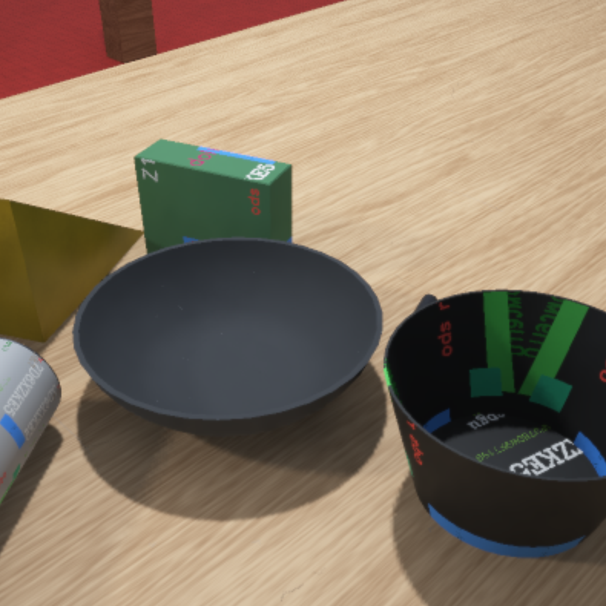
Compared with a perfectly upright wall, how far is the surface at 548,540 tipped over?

15 degrees.

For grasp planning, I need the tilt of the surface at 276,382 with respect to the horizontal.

0 degrees.

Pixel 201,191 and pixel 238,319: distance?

0.08 m.

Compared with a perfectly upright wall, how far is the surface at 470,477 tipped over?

15 degrees.

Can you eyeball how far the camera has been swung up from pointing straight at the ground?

55 degrees.

